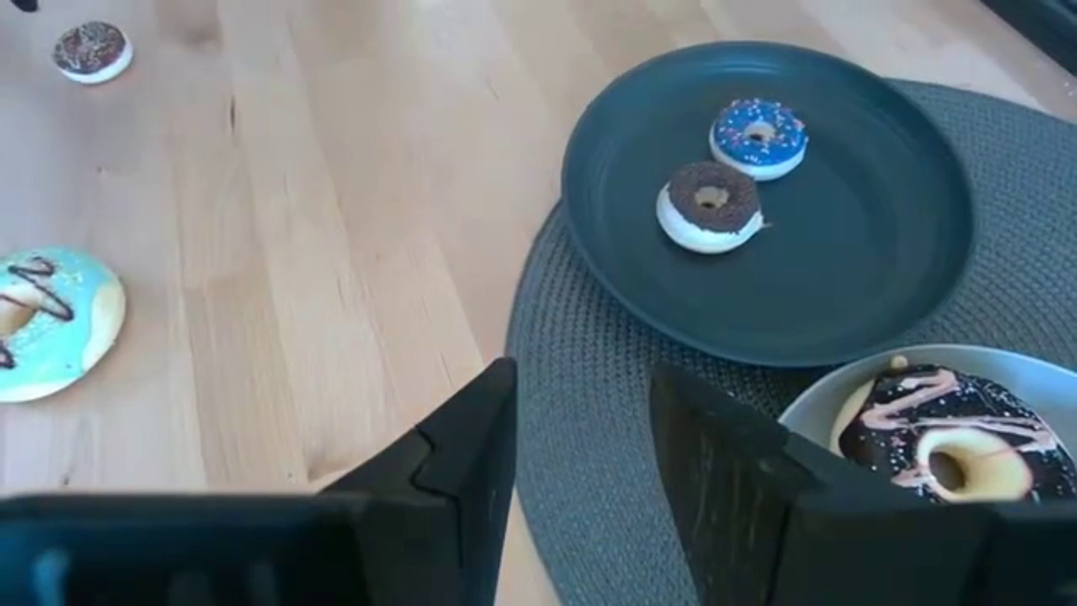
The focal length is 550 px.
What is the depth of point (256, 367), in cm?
27.7
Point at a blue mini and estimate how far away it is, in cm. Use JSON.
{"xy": [759, 137], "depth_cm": 29.0}
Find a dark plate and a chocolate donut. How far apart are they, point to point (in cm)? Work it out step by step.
Dark plate: at (875, 268), depth ≈ 26.1 cm
Chocolate donut: at (926, 446), depth ≈ 20.4 cm
Gap across the image ≈ 7.3 cm
Depth gap = 26.1 − 20.4 = 5.7 cm
Straight-line distance = √(gap across the image² + depth gap²) = √(7.3² + 5.7²) = 9.3 cm
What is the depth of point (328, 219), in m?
0.32
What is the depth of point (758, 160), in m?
0.28
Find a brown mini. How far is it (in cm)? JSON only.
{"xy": [710, 201], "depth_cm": 27.3}
